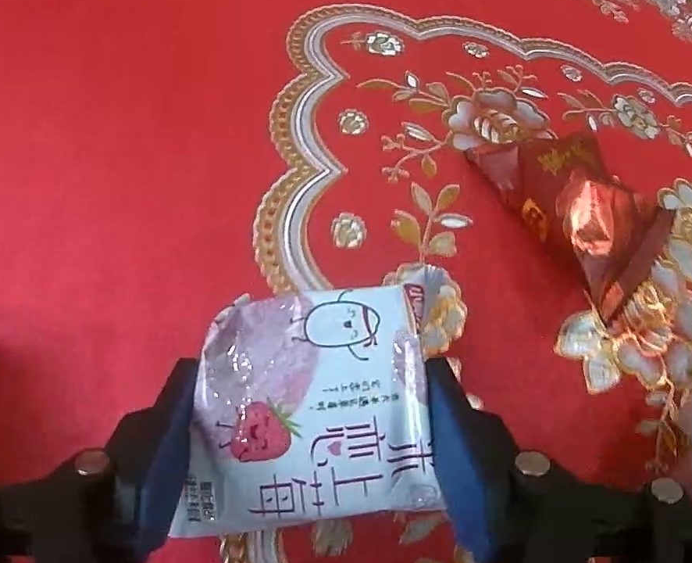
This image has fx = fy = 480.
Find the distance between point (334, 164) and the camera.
Around 15.6 cm
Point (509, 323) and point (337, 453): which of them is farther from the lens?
Point (509, 323)
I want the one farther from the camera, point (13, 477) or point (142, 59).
Point (142, 59)
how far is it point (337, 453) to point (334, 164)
Around 9.5 cm
